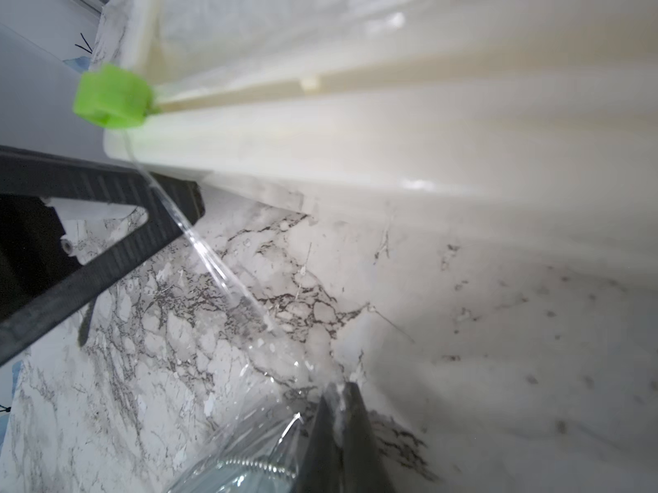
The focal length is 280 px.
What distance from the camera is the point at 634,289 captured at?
2.82 inches

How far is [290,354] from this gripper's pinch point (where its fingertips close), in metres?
0.042

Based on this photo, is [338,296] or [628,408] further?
[338,296]

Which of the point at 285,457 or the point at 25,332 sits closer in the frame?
the point at 25,332

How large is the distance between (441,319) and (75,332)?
37.1cm

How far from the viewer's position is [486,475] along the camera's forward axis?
0.084 metres

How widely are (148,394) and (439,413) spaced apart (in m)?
0.203

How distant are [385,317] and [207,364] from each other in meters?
0.118

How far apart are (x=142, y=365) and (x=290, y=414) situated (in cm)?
14.7

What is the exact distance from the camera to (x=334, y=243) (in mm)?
126

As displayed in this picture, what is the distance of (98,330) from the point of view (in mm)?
264

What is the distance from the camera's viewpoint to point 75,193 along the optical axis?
83mm

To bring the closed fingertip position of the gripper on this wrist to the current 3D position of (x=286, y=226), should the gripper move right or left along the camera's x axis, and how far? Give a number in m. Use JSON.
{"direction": "left", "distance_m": 0.024}

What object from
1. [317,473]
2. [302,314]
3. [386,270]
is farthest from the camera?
[302,314]

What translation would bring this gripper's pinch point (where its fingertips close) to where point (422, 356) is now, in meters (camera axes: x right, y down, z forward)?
(0.032, -0.013, 0.004)

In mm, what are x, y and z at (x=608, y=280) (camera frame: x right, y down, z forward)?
(77, 9, 75)

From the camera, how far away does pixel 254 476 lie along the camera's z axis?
0.131 metres

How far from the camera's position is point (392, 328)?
0.349 feet

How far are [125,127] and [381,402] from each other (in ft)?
0.402

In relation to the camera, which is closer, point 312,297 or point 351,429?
point 351,429

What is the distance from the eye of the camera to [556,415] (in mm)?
77

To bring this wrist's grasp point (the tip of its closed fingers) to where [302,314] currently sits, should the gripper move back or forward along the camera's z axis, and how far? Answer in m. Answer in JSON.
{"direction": "forward", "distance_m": 0.036}

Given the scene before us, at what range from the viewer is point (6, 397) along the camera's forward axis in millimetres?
437

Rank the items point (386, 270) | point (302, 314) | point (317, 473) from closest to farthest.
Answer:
point (317, 473) → point (386, 270) → point (302, 314)

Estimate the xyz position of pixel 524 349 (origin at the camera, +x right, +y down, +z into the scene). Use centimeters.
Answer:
(5.9, 2.9, 8.3)

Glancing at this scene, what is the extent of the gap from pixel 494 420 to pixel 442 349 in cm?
2.3

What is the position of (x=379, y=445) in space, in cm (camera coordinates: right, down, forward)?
(1.9, 7.0, 10.3)
